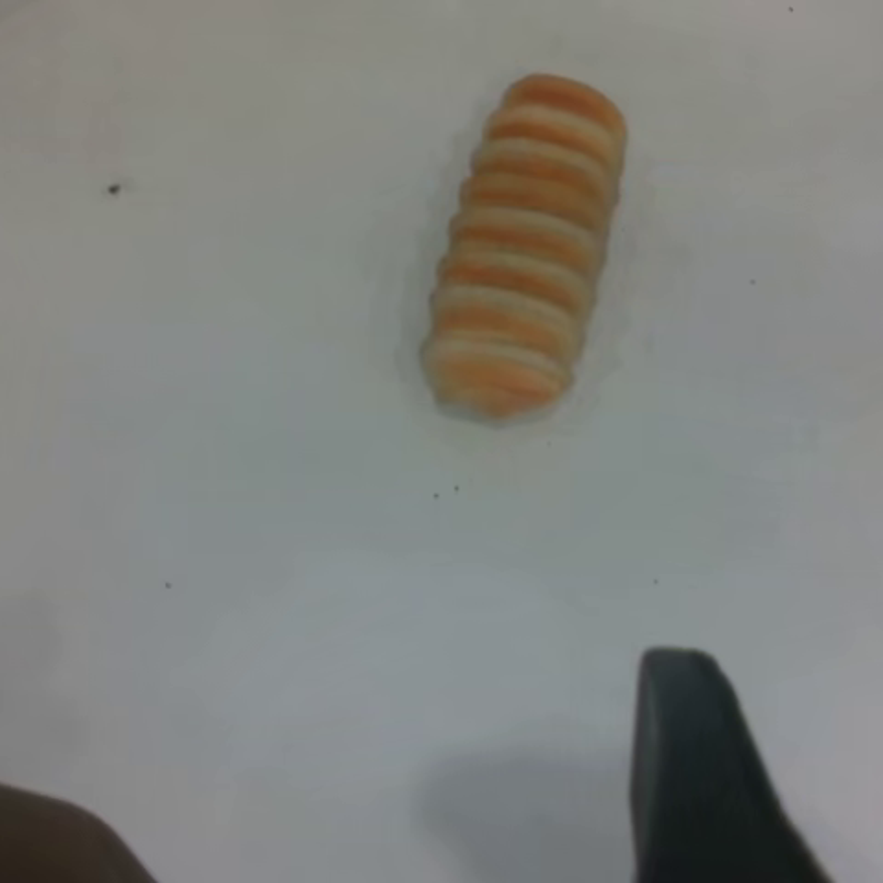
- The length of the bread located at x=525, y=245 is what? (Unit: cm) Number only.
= 14.2
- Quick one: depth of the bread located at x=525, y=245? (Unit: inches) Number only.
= 17.1
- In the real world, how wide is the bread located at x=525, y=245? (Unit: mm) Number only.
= 62
